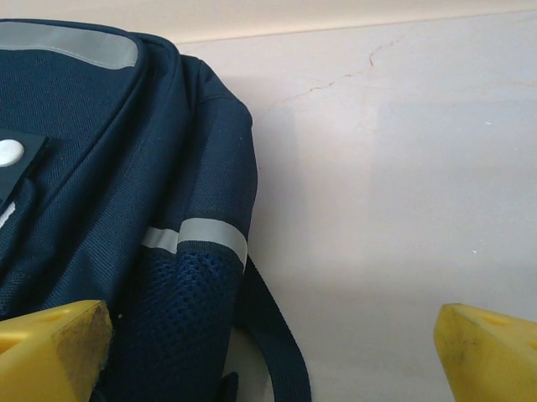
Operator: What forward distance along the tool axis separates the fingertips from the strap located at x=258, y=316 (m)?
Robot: 0.050
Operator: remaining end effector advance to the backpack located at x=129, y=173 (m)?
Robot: 0.066
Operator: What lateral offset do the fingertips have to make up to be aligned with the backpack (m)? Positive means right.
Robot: -0.063
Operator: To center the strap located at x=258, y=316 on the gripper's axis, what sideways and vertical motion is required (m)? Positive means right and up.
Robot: (-0.006, -0.050)
